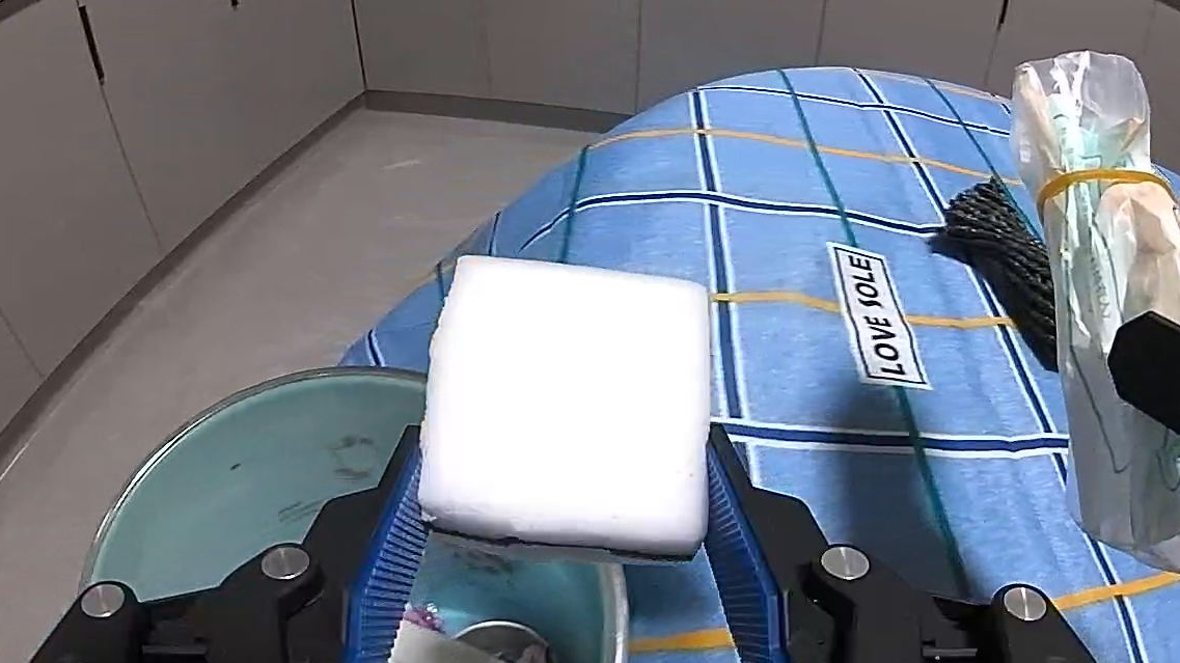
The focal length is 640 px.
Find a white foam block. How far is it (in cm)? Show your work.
Position in the image: (569, 381)
Edges: (427, 394), (708, 425)
Size in pixels = √((708 - 427)² + (425 - 394)²) = 283 px
Actual size ≈ 5.1 cm
Depth = focal length · actual size / size in pixels = 640 · 5.1 / 283 = 11.5 cm
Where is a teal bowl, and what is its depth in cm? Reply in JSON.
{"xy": [240, 479], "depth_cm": 27.8}
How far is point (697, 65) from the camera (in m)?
1.468
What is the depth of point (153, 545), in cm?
22.9
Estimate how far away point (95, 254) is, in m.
1.013
